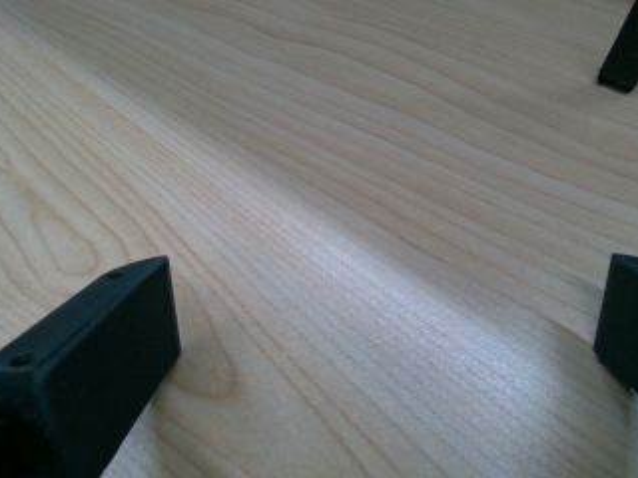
[request] Estimate the true distance between pixel (511,417) and pixel (491,92).
[reply] My estimate is 16.3 cm.
[request] How much farther than pixel (603,275) is pixel (559,124) from the camera?
[reply] Something like 5.3 cm.
[request] Say the depth of pixel (511,417).
[reply] 11.9 cm.
